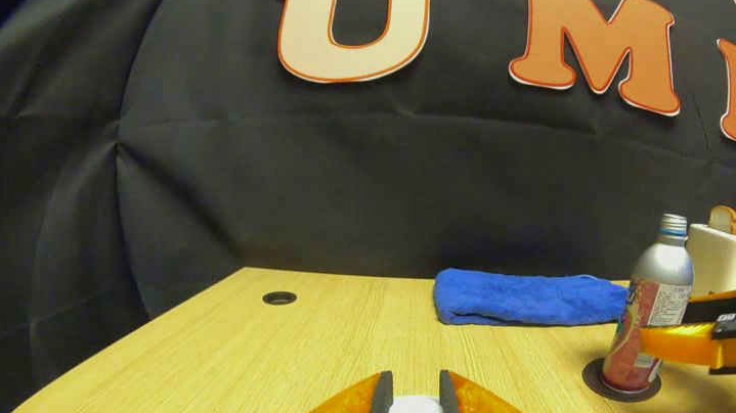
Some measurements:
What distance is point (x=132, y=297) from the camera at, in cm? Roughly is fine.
54 centimeters.
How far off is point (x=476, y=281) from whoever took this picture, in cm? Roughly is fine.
48 centimeters.
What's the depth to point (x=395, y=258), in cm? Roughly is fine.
59 centimeters.
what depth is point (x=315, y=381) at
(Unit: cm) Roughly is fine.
27 centimeters.
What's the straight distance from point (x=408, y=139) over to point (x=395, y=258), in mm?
241 millimeters.
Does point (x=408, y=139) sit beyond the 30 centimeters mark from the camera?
Yes.
